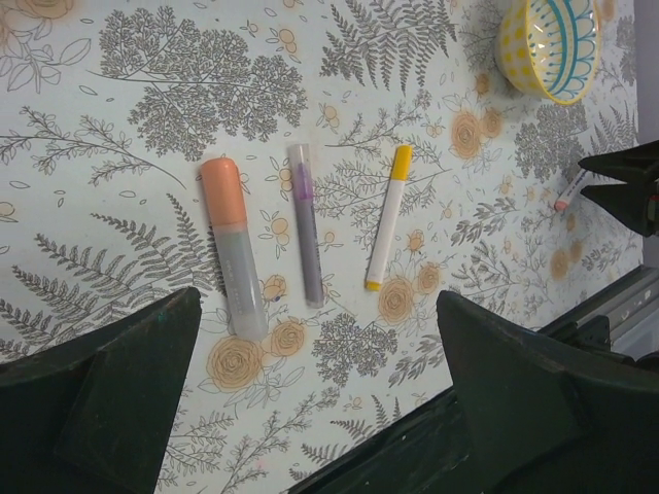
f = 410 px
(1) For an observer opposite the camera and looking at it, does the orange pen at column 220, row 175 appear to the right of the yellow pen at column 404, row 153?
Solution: yes
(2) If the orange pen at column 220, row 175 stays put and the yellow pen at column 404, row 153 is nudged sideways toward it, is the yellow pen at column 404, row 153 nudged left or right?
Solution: left
